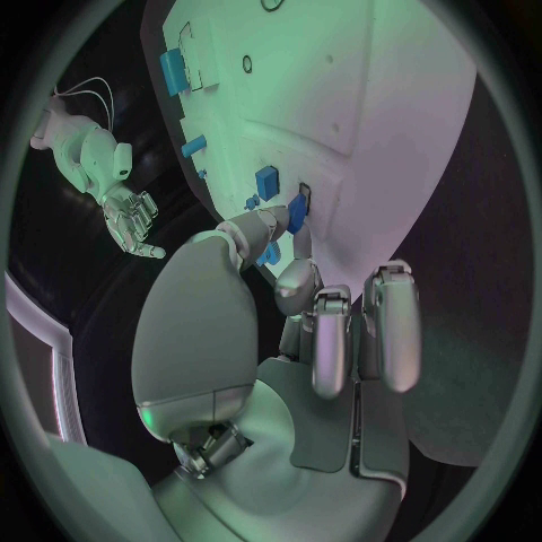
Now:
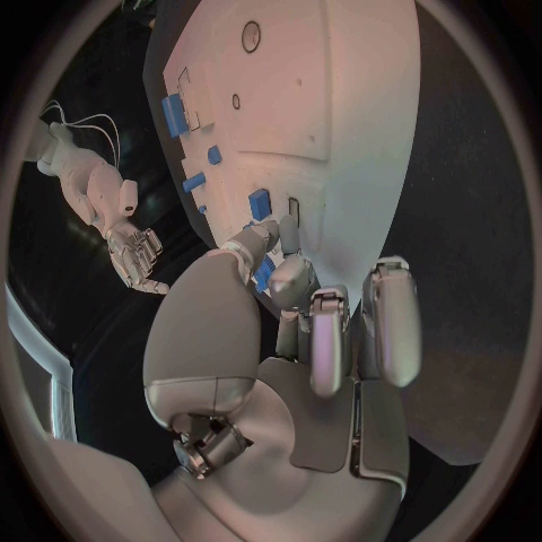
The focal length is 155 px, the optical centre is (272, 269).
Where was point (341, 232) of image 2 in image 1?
[352, 228]
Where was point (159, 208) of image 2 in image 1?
[156, 166]
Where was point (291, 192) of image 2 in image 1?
[304, 177]
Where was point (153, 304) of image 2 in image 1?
[149, 265]
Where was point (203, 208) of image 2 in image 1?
[203, 172]
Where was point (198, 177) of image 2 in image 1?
[198, 141]
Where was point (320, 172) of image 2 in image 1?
[339, 163]
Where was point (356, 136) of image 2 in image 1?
[386, 137]
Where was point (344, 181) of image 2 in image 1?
[365, 180]
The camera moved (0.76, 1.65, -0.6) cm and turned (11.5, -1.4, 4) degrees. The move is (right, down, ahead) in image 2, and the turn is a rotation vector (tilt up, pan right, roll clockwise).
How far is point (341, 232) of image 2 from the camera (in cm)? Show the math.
In image 1: (352, 228)
Lens distortion: too large to triangulate
Depth: about 11.4 cm
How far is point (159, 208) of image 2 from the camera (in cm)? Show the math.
In image 1: (156, 166)
Lens distortion: too large to triangulate
Depth: about 90.4 cm
